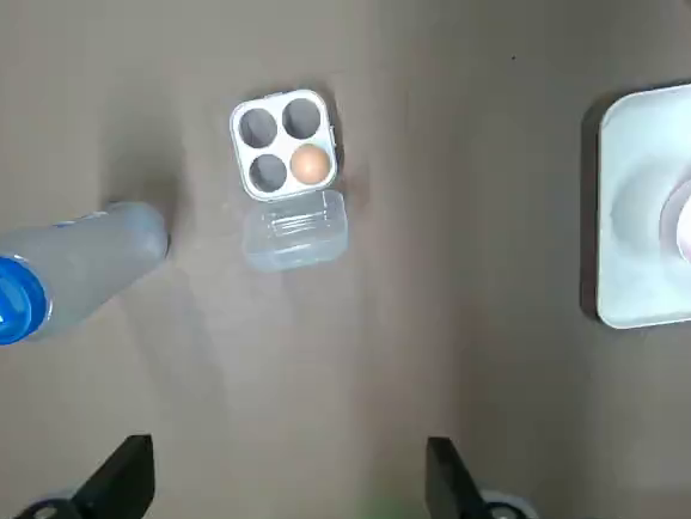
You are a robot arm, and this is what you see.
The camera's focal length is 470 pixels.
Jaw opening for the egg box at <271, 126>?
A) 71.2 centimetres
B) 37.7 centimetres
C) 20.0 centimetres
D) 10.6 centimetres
D) 10.6 centimetres
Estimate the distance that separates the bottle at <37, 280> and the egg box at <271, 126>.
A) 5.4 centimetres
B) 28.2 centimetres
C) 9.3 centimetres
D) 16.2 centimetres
B) 28.2 centimetres
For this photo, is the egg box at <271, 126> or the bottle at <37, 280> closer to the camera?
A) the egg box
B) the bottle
B) the bottle
